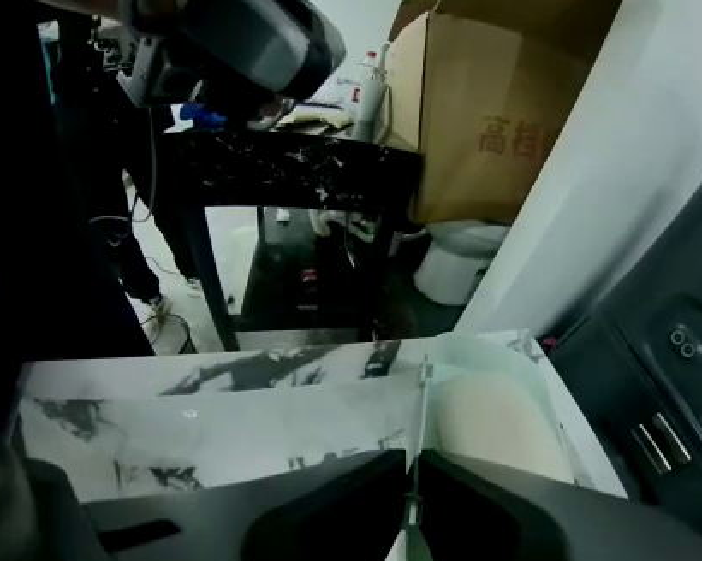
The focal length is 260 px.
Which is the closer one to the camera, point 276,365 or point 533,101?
point 276,365

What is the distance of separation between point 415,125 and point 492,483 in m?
0.629

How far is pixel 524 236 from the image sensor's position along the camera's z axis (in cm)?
46.5

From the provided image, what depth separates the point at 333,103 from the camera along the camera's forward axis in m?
1.008

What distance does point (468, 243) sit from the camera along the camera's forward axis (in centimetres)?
80.1

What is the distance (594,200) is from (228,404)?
0.636m

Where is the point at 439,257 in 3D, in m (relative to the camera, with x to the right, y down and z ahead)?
(0.329, -0.094, 0.948)

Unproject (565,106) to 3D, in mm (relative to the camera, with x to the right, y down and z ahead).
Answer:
(480, -457, 445)

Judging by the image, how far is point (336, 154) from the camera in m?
0.494

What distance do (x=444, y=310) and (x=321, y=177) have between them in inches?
28.37

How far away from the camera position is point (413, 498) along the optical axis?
0.277 feet

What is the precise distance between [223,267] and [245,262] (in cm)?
12.5

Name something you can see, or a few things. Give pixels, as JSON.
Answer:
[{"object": "soap dish", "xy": [499, 418]}, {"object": "marbled sink", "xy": [214, 425]}]

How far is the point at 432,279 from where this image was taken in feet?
3.279

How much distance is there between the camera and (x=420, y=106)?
1.594ft

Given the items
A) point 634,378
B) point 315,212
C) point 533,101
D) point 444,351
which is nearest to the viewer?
point 444,351

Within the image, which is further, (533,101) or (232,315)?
(232,315)

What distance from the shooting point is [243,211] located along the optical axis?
1.957m
